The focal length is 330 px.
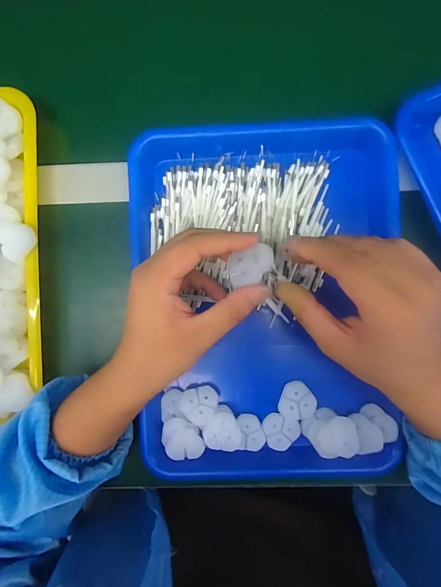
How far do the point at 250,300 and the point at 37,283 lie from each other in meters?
0.215

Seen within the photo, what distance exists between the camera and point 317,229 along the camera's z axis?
0.322 m

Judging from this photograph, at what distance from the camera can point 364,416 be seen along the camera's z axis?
0.317 meters

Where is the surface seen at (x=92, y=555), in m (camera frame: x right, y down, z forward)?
(-0.108, 0.220, 0.273)

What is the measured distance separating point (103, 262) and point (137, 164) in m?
0.124

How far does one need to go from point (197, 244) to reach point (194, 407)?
0.558ft

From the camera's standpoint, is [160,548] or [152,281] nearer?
[152,281]

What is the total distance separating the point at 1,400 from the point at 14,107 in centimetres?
28.0

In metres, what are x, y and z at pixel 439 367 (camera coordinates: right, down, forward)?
(0.172, 0.058, 0.255)

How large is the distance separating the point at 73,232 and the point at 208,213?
0.483 ft

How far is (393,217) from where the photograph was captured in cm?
30.3

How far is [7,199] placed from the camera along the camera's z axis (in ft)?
1.035

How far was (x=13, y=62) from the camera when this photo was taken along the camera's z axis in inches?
38.86

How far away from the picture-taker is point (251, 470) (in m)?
0.332

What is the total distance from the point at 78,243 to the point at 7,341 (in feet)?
0.386

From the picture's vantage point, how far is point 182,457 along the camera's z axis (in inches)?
12.47

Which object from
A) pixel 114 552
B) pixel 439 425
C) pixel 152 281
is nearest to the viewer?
pixel 152 281

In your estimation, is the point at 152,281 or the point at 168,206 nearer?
the point at 152,281

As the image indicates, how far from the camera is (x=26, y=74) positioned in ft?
3.483

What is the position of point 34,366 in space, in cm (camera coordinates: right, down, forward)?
(-17.8, 7.0, 31.1)

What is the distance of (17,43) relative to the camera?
0.957 metres

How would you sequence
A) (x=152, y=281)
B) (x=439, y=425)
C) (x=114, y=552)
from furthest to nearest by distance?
(x=114, y=552)
(x=439, y=425)
(x=152, y=281)

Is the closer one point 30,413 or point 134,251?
point 30,413
